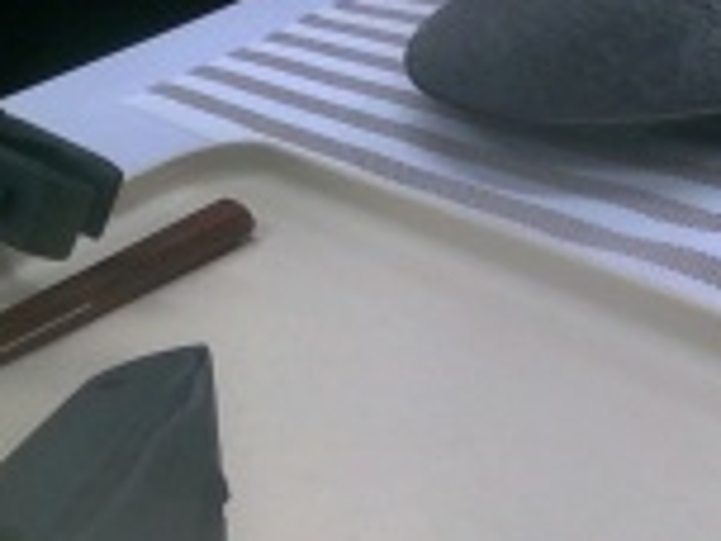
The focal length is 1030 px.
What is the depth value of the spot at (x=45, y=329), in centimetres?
approximately 31.2 centimetres
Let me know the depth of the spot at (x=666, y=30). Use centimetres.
approximately 39.7 centimetres
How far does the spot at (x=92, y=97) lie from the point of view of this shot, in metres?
approximately 0.516 metres
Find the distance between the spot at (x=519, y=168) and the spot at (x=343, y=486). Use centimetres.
approximately 15.3 centimetres
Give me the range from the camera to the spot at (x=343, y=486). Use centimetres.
approximately 22.5 centimetres
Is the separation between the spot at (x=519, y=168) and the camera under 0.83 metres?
yes
